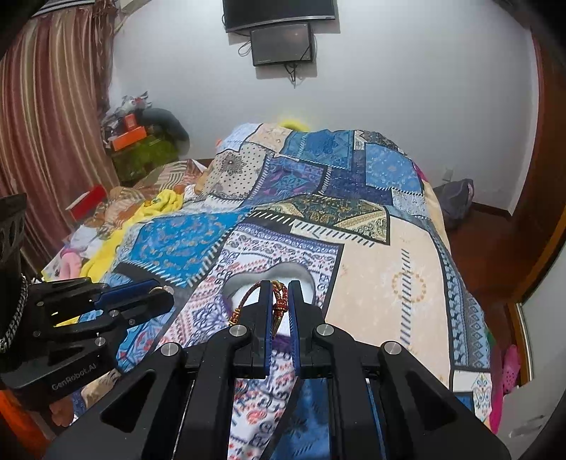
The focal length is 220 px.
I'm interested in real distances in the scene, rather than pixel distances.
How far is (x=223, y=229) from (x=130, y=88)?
2221 millimetres

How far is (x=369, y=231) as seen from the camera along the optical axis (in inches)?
13.06

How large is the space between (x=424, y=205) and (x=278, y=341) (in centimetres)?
57.9

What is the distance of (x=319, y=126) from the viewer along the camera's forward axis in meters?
1.35

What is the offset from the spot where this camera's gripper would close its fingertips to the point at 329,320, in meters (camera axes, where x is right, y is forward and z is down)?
(0.057, 0.091, 0.057)

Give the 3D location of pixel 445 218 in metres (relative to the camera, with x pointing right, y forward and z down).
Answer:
(1.068, 1.065, -0.096)

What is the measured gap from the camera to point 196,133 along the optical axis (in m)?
1.62

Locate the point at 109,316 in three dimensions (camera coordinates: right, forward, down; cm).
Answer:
(-9.9, 9.6, 4.9)

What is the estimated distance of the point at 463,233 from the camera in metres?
1.10

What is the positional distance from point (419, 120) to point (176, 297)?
1.60 m

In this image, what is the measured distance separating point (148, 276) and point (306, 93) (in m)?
1.43

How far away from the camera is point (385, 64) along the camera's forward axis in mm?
925

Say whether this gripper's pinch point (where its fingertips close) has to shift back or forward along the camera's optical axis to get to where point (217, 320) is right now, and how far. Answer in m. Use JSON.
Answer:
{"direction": "forward", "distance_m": 0.095}

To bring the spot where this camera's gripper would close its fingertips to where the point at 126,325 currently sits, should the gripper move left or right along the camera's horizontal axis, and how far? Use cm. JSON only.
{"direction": "left", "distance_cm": 9.3}

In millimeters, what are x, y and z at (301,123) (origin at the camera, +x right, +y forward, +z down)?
(177, 1377, -768)

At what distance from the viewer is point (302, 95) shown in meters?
1.24

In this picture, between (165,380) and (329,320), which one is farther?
(329,320)

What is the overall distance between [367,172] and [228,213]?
486mm

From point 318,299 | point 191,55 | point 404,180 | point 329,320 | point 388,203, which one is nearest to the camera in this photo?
point 329,320

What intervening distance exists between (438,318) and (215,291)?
0.29 m

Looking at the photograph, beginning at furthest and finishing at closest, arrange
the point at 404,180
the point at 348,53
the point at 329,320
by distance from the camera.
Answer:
1. the point at 348,53
2. the point at 404,180
3. the point at 329,320

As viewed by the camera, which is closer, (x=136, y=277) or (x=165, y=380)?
(x=165, y=380)

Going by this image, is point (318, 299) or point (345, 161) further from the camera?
point (345, 161)

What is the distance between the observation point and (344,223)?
1.110ft

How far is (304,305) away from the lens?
0.308ft

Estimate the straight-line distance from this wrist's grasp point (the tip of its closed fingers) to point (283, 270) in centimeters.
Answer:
12.0

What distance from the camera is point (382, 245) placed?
311 mm
